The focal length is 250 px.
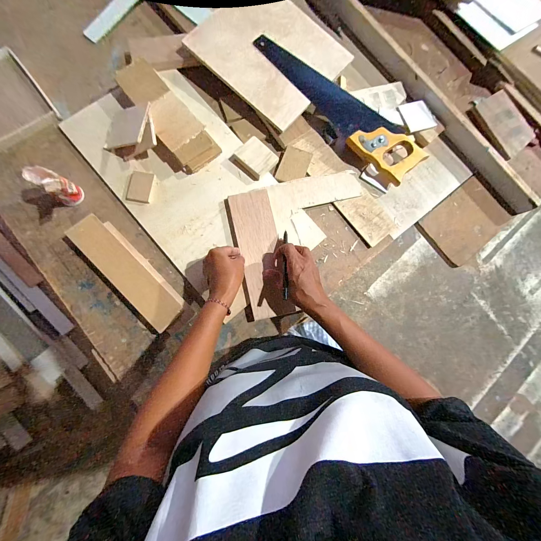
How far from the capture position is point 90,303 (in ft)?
1.462

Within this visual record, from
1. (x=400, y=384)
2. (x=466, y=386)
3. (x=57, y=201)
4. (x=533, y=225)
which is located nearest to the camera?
(x=400, y=384)

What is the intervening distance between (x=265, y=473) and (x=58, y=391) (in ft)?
4.219

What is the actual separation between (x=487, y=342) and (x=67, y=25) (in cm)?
196.2

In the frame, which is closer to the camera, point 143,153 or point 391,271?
point 143,153

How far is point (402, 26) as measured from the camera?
56.4cm

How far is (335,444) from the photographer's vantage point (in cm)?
20.4

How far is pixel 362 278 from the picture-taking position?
131.8cm

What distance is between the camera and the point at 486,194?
54.3cm

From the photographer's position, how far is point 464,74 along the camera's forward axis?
1.835 ft

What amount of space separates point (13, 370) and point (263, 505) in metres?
1.344

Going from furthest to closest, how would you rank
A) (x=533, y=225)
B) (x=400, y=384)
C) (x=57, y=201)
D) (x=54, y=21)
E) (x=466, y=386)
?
(x=533, y=225) > (x=466, y=386) > (x=54, y=21) > (x=57, y=201) > (x=400, y=384)

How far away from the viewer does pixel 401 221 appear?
1.696 ft

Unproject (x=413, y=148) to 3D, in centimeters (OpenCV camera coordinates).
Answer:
(29.3, -25.0, 51.1)

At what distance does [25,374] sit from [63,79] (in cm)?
112.7

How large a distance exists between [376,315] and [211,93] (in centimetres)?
118.9

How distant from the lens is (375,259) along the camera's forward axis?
1328 millimetres

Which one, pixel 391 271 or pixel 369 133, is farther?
pixel 391 271

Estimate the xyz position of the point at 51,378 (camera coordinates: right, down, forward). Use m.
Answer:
(-0.921, 0.451, 1.050)

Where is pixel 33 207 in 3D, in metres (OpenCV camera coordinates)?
(-0.436, -0.117, 0.459)

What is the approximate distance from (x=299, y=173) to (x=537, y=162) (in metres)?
0.524

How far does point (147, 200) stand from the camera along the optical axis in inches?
18.54

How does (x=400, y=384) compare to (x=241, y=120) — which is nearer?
(x=400, y=384)
